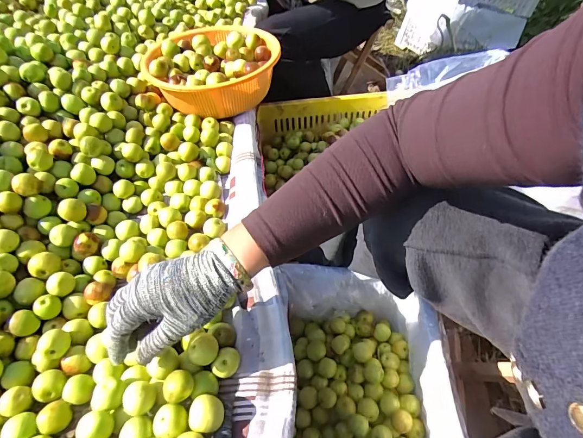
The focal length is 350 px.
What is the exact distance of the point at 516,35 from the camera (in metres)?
1.43

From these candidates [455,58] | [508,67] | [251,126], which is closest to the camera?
[508,67]

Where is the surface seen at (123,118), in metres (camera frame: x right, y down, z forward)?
(-0.306, -0.182, 0.629)

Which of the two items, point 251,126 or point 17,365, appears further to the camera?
point 251,126

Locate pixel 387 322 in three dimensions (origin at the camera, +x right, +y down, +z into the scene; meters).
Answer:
(0.196, 0.210, 0.703)

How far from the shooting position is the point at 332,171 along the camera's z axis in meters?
0.34

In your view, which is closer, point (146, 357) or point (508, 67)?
point (508, 67)

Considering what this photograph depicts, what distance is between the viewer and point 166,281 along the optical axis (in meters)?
0.31

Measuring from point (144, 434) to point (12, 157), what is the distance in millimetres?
464

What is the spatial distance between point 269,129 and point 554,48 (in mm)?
805

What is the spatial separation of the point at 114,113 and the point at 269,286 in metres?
0.43

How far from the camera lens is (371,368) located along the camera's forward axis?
621 millimetres

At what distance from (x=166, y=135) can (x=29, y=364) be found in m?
0.40

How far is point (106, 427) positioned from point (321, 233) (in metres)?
0.29

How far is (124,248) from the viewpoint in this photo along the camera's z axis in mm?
477

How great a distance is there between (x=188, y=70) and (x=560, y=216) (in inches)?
26.48

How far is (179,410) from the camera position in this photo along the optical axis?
35.7cm

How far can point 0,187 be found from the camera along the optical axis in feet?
1.63

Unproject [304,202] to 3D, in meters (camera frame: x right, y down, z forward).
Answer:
(0.013, -0.016, 0.335)

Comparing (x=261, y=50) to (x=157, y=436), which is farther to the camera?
(x=261, y=50)

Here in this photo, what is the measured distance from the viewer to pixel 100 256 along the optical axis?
507 mm

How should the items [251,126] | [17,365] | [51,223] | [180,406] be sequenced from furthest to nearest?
[251,126]
[51,223]
[17,365]
[180,406]

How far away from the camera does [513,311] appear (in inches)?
16.27
